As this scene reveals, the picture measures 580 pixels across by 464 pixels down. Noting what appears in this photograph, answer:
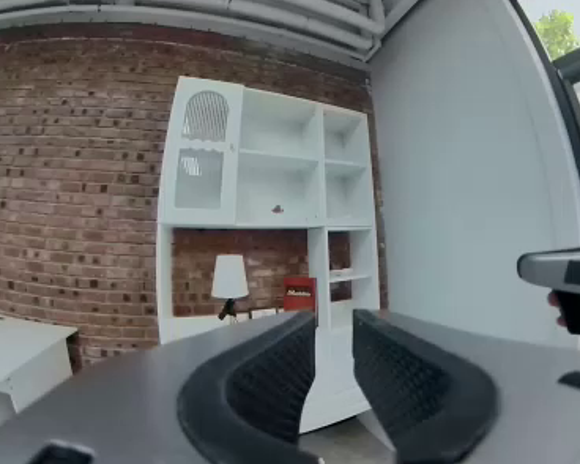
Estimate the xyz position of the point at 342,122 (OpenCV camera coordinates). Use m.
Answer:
(0.302, -0.649, 1.284)

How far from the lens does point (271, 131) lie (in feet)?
4.242

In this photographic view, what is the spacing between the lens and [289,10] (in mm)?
1140

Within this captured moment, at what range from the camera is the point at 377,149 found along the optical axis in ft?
5.281

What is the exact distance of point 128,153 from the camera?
1143 millimetres

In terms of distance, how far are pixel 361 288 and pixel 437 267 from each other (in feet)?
1.439

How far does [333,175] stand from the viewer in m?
1.370

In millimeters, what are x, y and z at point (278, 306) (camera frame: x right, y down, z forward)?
(-71, 419, 1342)

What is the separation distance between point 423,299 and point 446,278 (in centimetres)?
21.8

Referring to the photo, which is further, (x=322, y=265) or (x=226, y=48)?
(x=226, y=48)

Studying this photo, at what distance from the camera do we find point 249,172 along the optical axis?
125.1cm

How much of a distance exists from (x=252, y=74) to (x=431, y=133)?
3.908 ft

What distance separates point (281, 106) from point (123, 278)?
119.6 cm

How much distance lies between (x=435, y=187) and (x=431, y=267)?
46.2 centimetres

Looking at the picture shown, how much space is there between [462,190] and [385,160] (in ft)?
2.179

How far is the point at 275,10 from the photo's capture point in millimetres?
1080

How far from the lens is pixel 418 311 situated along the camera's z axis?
4.258ft

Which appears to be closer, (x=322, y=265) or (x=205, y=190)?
(x=205, y=190)

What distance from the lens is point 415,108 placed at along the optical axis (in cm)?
122.9

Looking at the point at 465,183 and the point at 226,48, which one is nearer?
the point at 465,183

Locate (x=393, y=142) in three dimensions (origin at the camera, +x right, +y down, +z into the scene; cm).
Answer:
(70.1, -60.5, 144.6)

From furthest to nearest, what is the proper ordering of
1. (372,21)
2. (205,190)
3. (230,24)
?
(230,24) → (372,21) → (205,190)

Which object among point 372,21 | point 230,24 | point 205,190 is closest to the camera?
point 205,190
